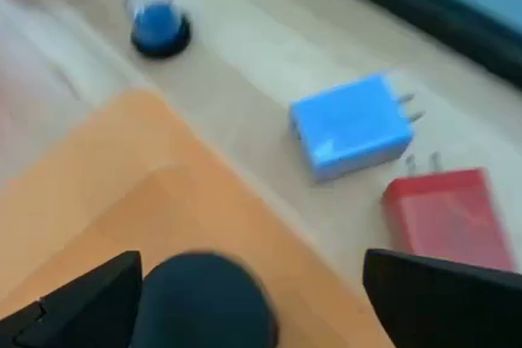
**Question:** Sweeping a sheet leftward across the whole view, which ends up covered last: the blue plug block at 352,124 or the red plug block at 443,218?
[A] the blue plug block
[B] the red plug block
**Answer:** [A]

**Question:** Sweeping your eyes across this photo in one direction, from which side, left or right, should you start so that the blue plug block at 352,124 is seen before the red plug block at 443,218?
[A] left
[B] right
**Answer:** [A]

**Question:** After turning the picture upside down, would the blue plug block at 352,124 end up nearer the bottom edge than the red plug block at 443,218?
[A] no
[B] yes
**Answer:** [B]

